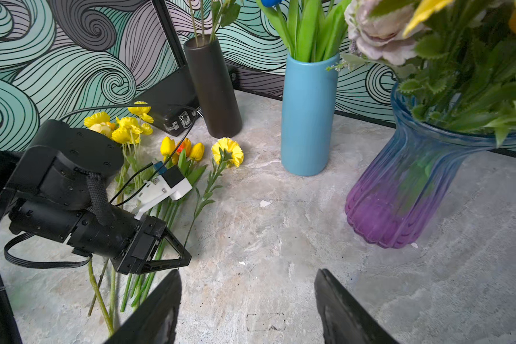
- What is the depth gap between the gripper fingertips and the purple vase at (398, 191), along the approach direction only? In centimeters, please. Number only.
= 13.8
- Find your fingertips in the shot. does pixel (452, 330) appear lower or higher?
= lower
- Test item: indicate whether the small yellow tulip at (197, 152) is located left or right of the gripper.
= left
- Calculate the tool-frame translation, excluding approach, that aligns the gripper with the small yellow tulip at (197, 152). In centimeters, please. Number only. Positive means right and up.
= -12.1, -8.8
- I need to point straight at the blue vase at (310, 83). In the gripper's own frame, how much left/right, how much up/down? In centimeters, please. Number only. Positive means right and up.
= 8.9, 6.9
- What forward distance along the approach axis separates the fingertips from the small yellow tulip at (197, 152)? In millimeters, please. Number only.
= 380
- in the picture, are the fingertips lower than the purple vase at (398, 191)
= yes
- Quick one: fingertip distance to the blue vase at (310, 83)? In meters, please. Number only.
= 0.261
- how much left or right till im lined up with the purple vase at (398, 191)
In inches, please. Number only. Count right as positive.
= 7.2
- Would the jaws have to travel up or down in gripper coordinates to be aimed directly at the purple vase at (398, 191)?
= down
